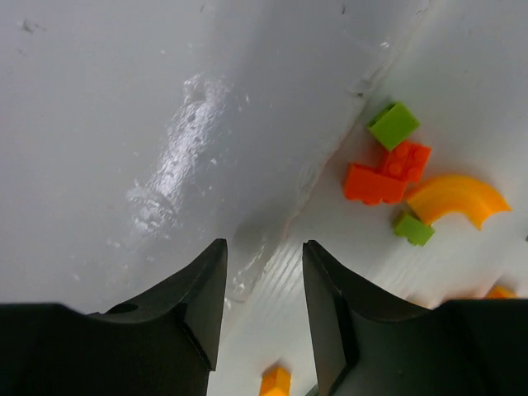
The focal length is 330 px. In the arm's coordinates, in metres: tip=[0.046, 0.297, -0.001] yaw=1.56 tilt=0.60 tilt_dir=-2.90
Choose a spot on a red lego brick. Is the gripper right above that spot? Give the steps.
Red lego brick: at (402, 164)
Spot straight below the gripper: (268, 238)
Gap right in the picture ~ 0.059 m
Gap up in the picture ~ 0.040 m
Picture right, in the arm's axes = (cos(yaw), sin(yaw)) = (cos(1.56), sin(1.56)) = (0.011, 1.000)
Picture up, in the arm's axes = (-sin(yaw), cos(yaw)) = (-1.000, 0.011)
Move = gap right * picture right + gap up * picture up = 0.059 * (0.011, 1.000) + 0.040 * (-1.000, 0.011) = (-0.039, 0.059) m
Goal = tip + move = (0.046, 0.297) + (-0.039, 0.059) = (0.007, 0.356) m
Length of the move = sqrt((-0.039)**2 + 0.059**2) = 0.071 m
Lined up (within 0.02 m)? 0.071 >= 0.02, so no
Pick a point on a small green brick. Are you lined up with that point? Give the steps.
Small green brick: at (393, 125)
Spot straight below the gripper: (268, 238)
Gap right in the picture ~ 0.053 m
Gap up in the picture ~ 0.056 m
Picture right, in the arm's axes = (cos(yaw), sin(yaw)) = (cos(1.56), sin(1.56)) = (0.011, 1.000)
Picture up, in the arm's axes = (-sin(yaw), cos(yaw)) = (-1.000, 0.011)
Move = gap right * picture right + gap up * picture up = 0.053 * (0.011, 1.000) + 0.056 * (-1.000, 0.011) = (-0.055, 0.054) m
Goal = tip + move = (0.046, 0.297) + (-0.055, 0.054) = (-0.009, 0.351) m
Length of the move = sqrt((-0.055)**2 + 0.054**2) = 0.077 m
Lined up (within 0.02 m)? 0.077 >= 0.02, so no
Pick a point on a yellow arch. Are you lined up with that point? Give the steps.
Yellow arch: at (450, 193)
Spot straight below the gripper: (268, 238)
Gap right in the picture ~ 0.082 m
Gap up in the picture ~ 0.026 m
Picture right, in the arm's axes = (cos(yaw), sin(yaw)) = (cos(1.56), sin(1.56)) = (0.011, 1.000)
Picture up, in the arm's axes = (-sin(yaw), cos(yaw)) = (-1.000, 0.011)
Move = gap right * picture right + gap up * picture up = 0.082 * (0.011, 1.000) + 0.026 * (-1.000, 0.011) = (-0.025, 0.082) m
Goal = tip + move = (0.046, 0.297) + (-0.025, 0.082) = (0.021, 0.379) m
Length of the move = sqrt((-0.025)**2 + 0.082**2) = 0.086 m
Lined up (within 0.02 m)? 0.086 >= 0.02, so no
